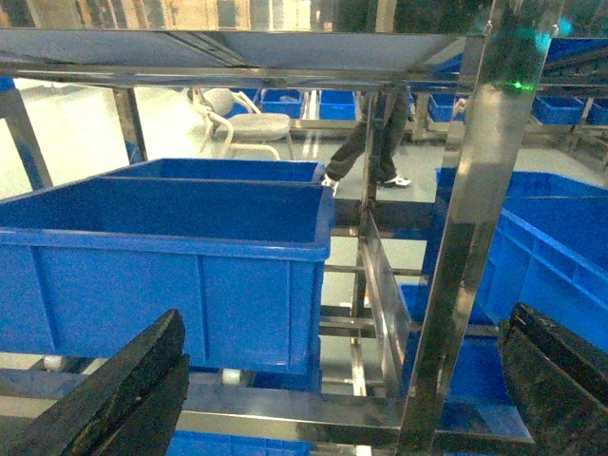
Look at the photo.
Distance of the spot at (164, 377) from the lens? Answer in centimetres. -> 9.0 centimetres.
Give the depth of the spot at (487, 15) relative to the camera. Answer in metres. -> 0.217 metres.
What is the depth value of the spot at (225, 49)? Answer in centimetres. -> 35.7 centimetres.
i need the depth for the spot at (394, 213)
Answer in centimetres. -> 110.4 centimetres.
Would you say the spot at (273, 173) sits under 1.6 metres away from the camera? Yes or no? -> Yes.
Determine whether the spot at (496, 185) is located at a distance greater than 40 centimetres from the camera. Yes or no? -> No.
